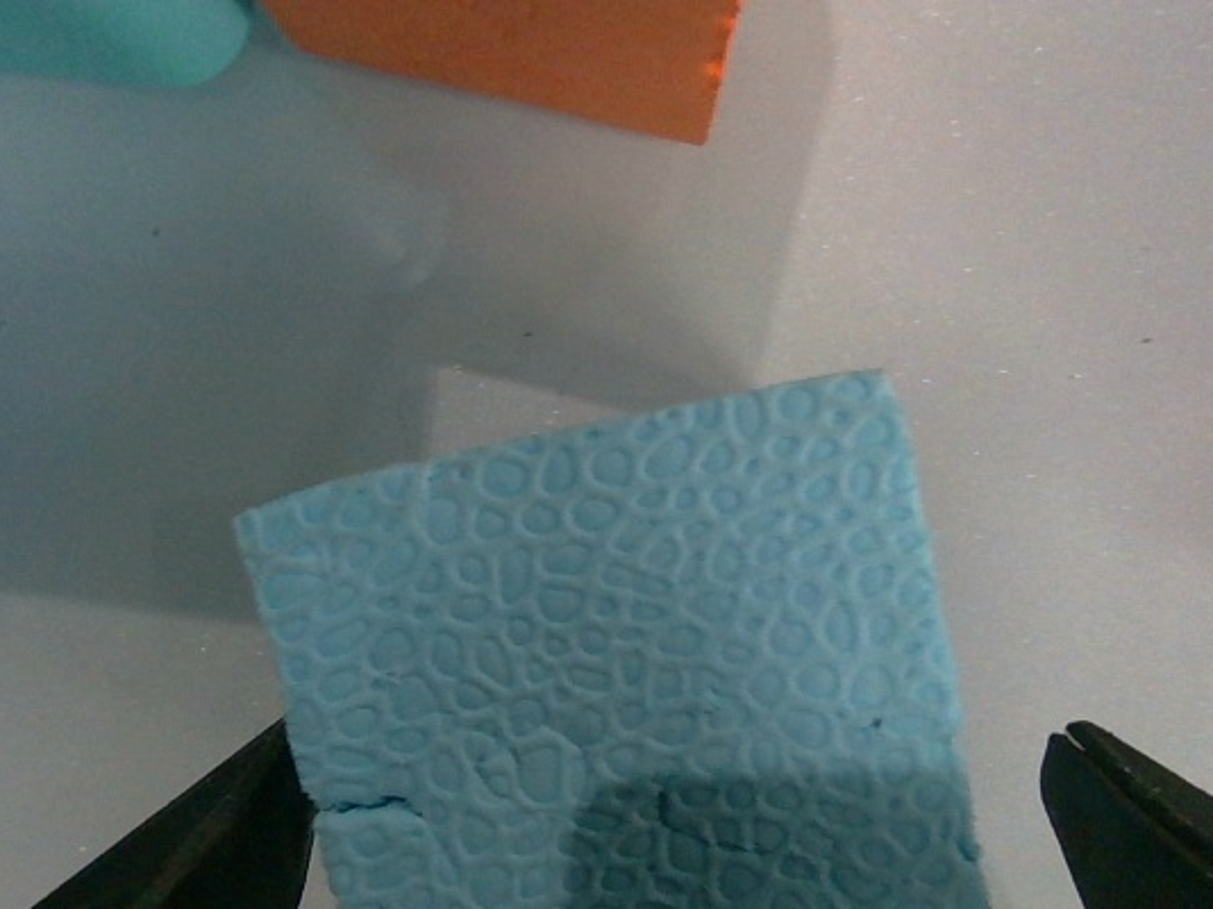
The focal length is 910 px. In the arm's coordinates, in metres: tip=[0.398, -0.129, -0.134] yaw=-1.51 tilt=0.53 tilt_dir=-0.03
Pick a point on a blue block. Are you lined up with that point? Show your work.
Blue block: pixel (607, 730)
Where the gripper would land: (673, 749)
Gap right in the image ≈ -0.009 m
Gap up in the image ≈ 0.007 m
Image right, in the arm's axes = (cos(yaw), sin(yaw)) = (cos(-1.51), sin(-1.51)) = (0.061, -0.998)
Image up, in the arm's axes = (-sin(yaw), cos(yaw)) = (0.998, 0.061)
Move = gap right × image right + gap up × image up = -0.009 × (0.061, -0.998) + 0.007 × (0.998, 0.061) = (0.006, 0.009) m
Goal = tip + move = (0.398, -0.129) + (0.006, 0.009) = (0.404, -0.120) m
Length of the move = √(0.006² + 0.009²) = 0.011 m
Lined up (within 0.02 m)? 0.011 < 0.02, so yes
